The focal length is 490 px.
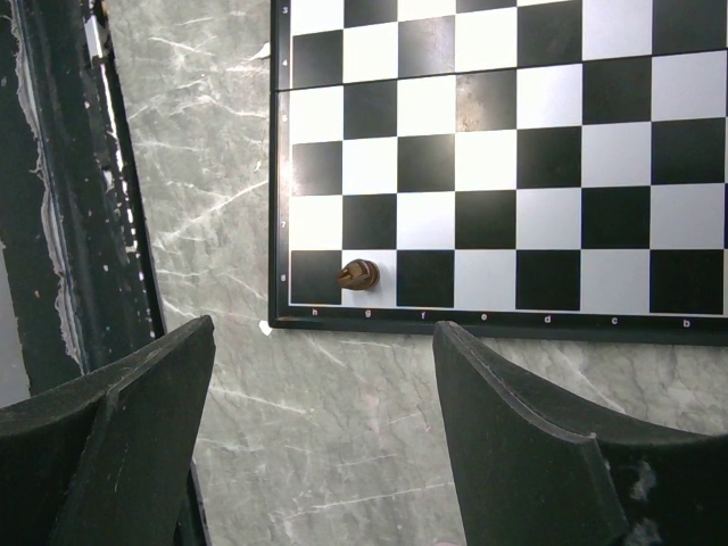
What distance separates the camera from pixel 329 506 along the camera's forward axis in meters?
0.305

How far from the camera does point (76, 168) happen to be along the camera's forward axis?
342 mm

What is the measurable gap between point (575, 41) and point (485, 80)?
47 mm

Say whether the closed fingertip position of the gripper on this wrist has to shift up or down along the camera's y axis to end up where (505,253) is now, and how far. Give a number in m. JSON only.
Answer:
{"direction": "up", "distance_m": 0.028}

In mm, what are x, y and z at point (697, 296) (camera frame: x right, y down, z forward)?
(161, 11, 245)

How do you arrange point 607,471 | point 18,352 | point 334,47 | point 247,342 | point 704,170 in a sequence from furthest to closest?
point 18,352 → point 247,342 → point 334,47 → point 704,170 → point 607,471

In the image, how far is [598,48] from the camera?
0.253 metres

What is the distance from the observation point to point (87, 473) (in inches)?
2.94

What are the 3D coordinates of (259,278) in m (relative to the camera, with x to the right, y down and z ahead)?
(-0.067, 0.003, 0.314)

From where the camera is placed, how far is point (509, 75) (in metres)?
0.262

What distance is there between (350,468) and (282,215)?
159mm

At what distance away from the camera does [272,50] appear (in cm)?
29.3

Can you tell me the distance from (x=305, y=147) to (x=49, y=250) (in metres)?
0.211

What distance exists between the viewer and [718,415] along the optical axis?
0.847ft

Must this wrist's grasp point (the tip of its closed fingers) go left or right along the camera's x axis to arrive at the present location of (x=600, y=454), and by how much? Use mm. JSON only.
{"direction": "right", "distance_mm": 38}

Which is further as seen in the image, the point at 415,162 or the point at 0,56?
the point at 0,56

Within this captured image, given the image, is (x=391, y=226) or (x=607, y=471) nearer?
(x=607, y=471)

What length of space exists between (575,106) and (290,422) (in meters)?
0.243

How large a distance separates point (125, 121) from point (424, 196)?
219 millimetres

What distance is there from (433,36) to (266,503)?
0.979 ft

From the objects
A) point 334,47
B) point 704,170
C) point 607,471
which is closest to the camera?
point 607,471

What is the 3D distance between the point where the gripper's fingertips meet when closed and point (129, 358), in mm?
58

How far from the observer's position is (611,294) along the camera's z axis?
25.3 cm

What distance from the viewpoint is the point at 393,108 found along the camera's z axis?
0.276 meters

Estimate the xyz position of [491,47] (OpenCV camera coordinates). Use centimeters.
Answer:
(6.8, -12.0, 26.4)

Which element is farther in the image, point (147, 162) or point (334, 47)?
point (147, 162)

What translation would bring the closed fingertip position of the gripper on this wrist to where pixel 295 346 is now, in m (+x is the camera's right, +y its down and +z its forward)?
(-0.030, 0.028, 0.160)
